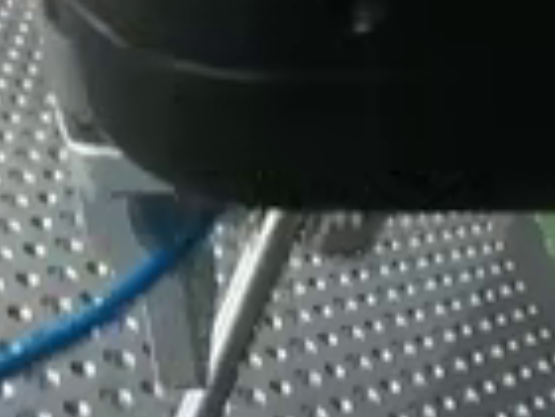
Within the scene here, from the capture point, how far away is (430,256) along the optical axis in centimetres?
50.4

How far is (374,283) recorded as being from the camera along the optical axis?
1.500 feet

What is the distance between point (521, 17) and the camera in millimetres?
81

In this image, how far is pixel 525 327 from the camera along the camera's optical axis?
0.48 metres

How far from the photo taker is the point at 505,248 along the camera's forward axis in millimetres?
550

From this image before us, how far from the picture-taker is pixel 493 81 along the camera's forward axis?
84mm

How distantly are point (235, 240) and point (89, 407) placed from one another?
0.14 m

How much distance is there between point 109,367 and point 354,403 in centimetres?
8.0

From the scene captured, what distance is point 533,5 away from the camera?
0.265 ft

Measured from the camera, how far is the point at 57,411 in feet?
1.01

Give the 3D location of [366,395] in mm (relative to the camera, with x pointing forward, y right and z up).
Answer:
(380, 28, -59)

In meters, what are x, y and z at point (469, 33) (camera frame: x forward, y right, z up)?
(0.082, 0.013, 0.012)

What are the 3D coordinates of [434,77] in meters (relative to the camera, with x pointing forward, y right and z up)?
(0.084, 0.011, 0.009)

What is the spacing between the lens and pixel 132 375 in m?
0.34
